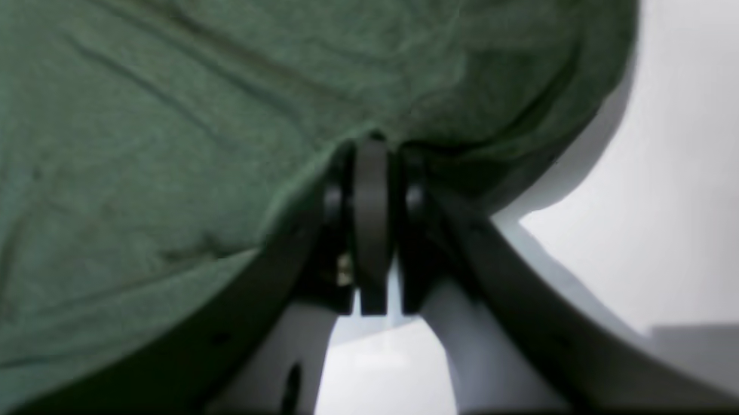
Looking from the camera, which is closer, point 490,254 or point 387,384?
point 490,254

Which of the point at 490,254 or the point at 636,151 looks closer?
the point at 490,254

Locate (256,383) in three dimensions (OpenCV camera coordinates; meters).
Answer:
(-0.016, 0.025, 0.060)

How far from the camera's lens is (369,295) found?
9.9cm

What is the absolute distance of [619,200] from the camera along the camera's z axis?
0.520ft

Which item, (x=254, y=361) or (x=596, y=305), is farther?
(x=596, y=305)

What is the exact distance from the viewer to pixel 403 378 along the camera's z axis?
0.20 m

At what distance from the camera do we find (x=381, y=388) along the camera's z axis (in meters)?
0.21

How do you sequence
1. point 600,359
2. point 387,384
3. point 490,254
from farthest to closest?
1. point 387,384
2. point 490,254
3. point 600,359

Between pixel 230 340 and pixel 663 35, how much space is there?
0.18 m

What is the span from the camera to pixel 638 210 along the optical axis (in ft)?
0.51

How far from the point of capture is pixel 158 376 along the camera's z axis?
0.06 metres

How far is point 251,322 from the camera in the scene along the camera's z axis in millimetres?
64

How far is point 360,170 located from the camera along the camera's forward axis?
0.318 ft

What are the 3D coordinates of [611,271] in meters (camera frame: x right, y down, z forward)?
(0.098, 0.026, 0.160)

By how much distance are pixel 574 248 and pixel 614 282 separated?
0.02m

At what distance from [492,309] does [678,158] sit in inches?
5.40

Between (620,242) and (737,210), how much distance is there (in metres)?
0.04

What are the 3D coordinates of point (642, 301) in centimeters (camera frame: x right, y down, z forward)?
(10.8, 3.7, 15.4)

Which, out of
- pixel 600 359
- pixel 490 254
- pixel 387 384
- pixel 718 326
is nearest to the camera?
pixel 600 359

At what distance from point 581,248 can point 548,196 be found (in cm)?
2.5

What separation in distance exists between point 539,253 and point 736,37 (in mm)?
111

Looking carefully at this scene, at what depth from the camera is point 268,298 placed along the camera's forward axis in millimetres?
70
